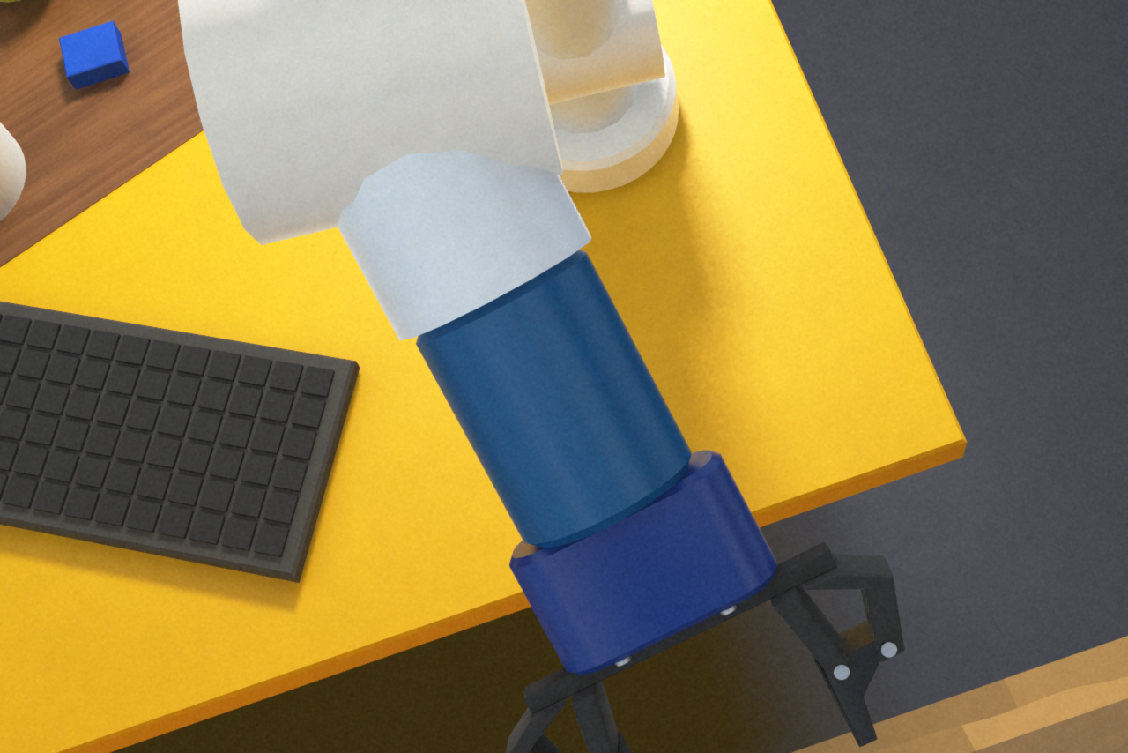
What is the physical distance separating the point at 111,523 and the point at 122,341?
11.0cm

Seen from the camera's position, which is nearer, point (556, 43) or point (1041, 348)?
point (556, 43)

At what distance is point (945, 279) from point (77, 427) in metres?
1.05

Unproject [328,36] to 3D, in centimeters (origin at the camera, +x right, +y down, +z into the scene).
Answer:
(-6.1, -8.7, 44.1)

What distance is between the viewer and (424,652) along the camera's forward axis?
1.70 metres

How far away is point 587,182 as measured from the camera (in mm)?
1002

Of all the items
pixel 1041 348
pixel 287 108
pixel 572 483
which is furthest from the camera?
pixel 1041 348

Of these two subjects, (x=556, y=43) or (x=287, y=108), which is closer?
(x=287, y=108)

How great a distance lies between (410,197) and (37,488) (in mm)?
590

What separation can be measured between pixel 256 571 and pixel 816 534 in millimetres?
859

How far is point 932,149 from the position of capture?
1833 millimetres

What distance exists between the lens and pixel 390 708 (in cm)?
168.2

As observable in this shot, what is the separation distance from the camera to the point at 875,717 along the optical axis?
5.321 feet

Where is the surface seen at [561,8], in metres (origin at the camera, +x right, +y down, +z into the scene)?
(-0.001, -0.180, 0.841)

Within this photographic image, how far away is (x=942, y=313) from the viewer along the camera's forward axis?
176.3 centimetres

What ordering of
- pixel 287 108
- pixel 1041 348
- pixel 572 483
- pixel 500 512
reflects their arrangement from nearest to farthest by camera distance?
pixel 287 108, pixel 572 483, pixel 500 512, pixel 1041 348

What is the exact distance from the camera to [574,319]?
46.9cm

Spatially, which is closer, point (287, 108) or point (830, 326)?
point (287, 108)

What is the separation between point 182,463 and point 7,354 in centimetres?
13.3

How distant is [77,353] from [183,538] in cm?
13.5

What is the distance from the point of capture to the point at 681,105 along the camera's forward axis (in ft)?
3.39

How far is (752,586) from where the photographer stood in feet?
1.60

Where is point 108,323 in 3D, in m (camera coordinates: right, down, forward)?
(-0.267, -0.031, 1.008)
